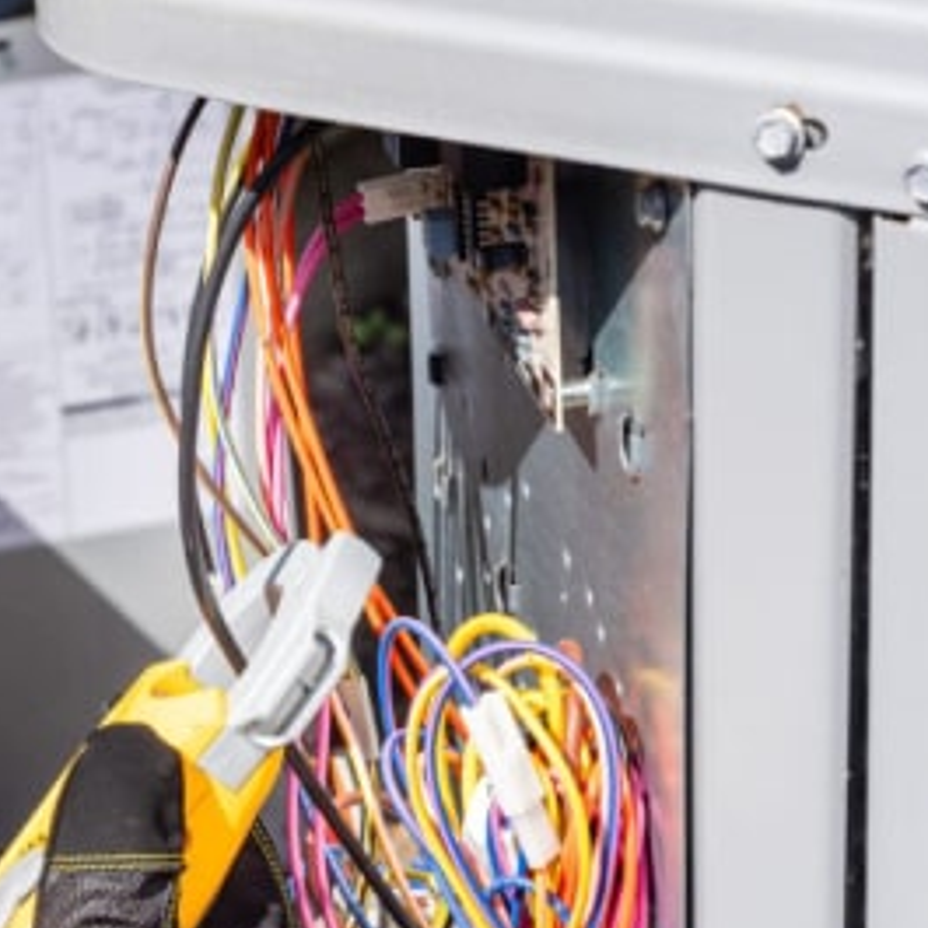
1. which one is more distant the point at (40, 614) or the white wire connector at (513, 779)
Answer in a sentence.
Depth comparison of the point at (40, 614) and the white wire connector at (513, 779): the farther is the point at (40, 614).
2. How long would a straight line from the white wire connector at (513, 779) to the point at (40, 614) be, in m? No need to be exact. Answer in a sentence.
Between the white wire connector at (513, 779) and the point at (40, 614), the distance is 0.7 meters.
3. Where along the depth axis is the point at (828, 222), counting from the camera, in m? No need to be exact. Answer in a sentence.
From the lens, the point at (828, 222) is about 1.1 meters away.
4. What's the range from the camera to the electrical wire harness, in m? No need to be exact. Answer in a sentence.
The range from the camera to the electrical wire harness is 1.3 meters.
